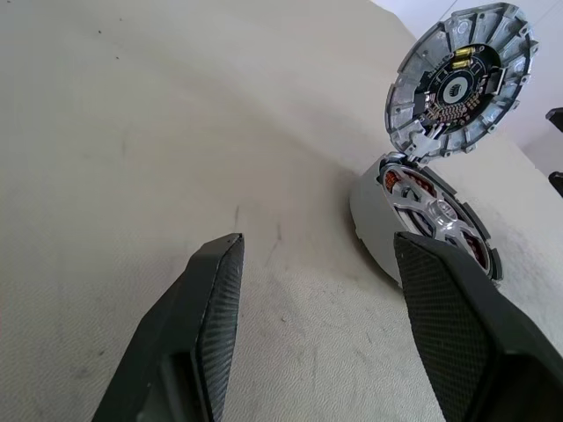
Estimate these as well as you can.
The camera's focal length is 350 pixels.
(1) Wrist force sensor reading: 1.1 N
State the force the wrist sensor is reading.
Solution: The wrist force sensor reads 1.1 N.
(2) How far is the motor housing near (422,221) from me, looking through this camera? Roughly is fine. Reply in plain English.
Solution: It's about 18 centimetres away.
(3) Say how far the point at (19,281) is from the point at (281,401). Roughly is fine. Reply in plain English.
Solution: 8 centimetres or so.
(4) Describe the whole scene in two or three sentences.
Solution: A pale beige-grey surface fills most of the view, with a few dark specks and faint marks on it. Towards the upper right is a round silvery metal device in two parts: a lower cylinder lying on its side and a raised disc with a circuit board facing the camera. Two black gripper fingers with ribbed inner faces reach in from the bottom edge.
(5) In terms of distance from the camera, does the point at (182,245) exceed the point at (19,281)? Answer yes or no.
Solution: yes
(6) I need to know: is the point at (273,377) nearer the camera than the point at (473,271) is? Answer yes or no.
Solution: no
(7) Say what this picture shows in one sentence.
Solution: Two black ribbed gripper fingers point toward an opened round metal device, with a circuit board visible in its raised part, resting on a pale, flat surface.
